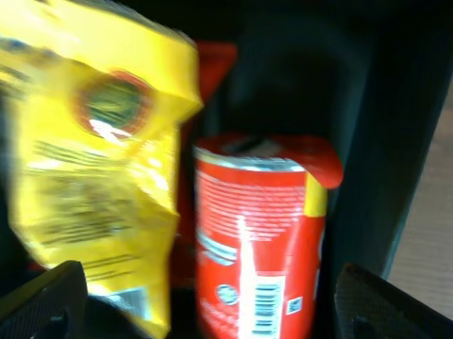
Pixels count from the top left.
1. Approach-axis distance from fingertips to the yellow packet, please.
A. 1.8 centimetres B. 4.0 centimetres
B
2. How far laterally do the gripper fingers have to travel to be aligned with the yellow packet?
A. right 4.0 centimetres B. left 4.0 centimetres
B
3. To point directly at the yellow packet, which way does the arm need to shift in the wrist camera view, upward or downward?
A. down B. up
B
